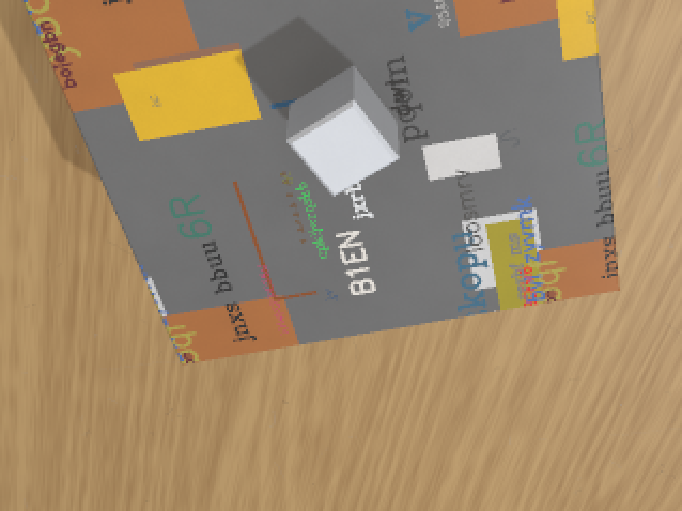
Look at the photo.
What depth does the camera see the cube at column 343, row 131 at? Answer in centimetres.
28.6 cm
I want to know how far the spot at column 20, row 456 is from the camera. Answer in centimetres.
52.7 cm
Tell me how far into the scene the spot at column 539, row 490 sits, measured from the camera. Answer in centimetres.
54.3 cm
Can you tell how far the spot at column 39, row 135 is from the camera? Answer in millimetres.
407 mm
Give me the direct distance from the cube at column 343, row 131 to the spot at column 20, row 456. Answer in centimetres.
32.5 cm
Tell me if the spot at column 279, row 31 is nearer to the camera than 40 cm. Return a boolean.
true
